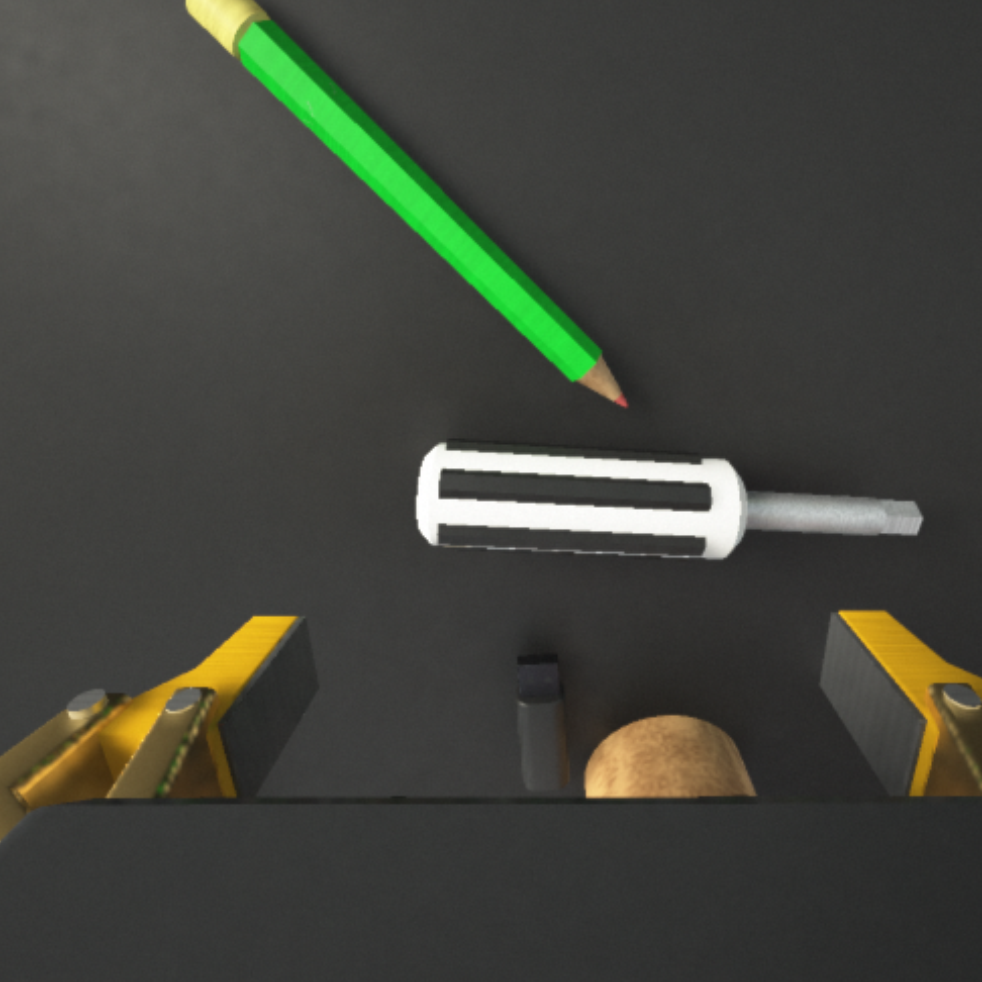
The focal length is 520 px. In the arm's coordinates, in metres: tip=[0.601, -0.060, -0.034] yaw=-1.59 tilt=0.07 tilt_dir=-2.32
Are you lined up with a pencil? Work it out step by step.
Pencil: at (393, 174)
Going straight down, the gripper lands at: (557, 541)
Gap right in the image ≈ -0.032 m
Gap up in the image ≈ 0.091 m
Image right, in the arm's axes = (cos(yaw), sin(yaw)) = (cos(-1.59), sin(-1.59)) = (-0.019, -1.000)
Image up, in the arm's axes = (-sin(yaw), cos(yaw)) = (1.000, -0.019)
Move = gap right * image right + gap up * image up = -0.032 * (-0.019, -1.000) + 0.091 * (1.000, -0.019) = (0.092, 0.030) m
Goal = tip + move = (0.601, -0.060) + (0.092, 0.030) = (0.693, -0.030) m
Distance to move = sqrt(0.092^2 + 0.030^2) = 0.097 m
Lined up (within 0.02 m)? 0.097 >= 0.02, so no
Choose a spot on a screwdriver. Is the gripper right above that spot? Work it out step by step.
Screwdriver: at (619, 502)
Going straight down, the gripper lands at: (557, 541)
Gap right in the image ≈ 0.014 m
Gap up in the image ≈ 0.024 m
Image right, in the arm's axes = (cos(yaw), sin(yaw)) = (cos(-1.59), sin(-1.59)) = (-0.019, -1.000)
Image up, in the arm's axes = (-sin(yaw), cos(yaw)) = (1.000, -0.019)
Move = gap right * image right + gap up * image up = 0.014 * (-0.019, -1.000) + 0.024 * (1.000, -0.019) = (0.024, -0.014) m
Goal = tip + move = (0.601, -0.060) + (0.024, -0.014) = (0.625, -0.074) m
Distance to move = sqrt(0.024^2 + (-0.014)^2) = 0.028 m
Lined up (within 0.02 m)? 0.028 >= 0.02, so no
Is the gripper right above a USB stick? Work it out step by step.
USB stick: at (542, 722)
Going straight down, the gripper lands at: (557, 541)
Gap right in the image ≈ -0.006 m
Gap up in the image ≈ -0.055 m
Image right, in the arm's axes = (cos(yaw), sin(yaw)) = (cos(-1.59), sin(-1.59)) = (-0.019, -1.000)
Image up, in the arm's axes = (-sin(yaw), cos(yaw)) = (1.000, -0.019)
Move = gap right * image right + gap up * image up = -0.006 * (-0.019, -1.000) + (-0.055) * (1.000, -0.019) = (-0.055, 0.007) m
Goal = tip + move = (0.601, -0.060) + (-0.055, 0.007) = (0.546, -0.053) m
Distance to move = sqrt((-0.055)^2 + 0.007^2) = 0.055 m
Lined up (within 0.02 m)? 0.055 >= 0.02, so no
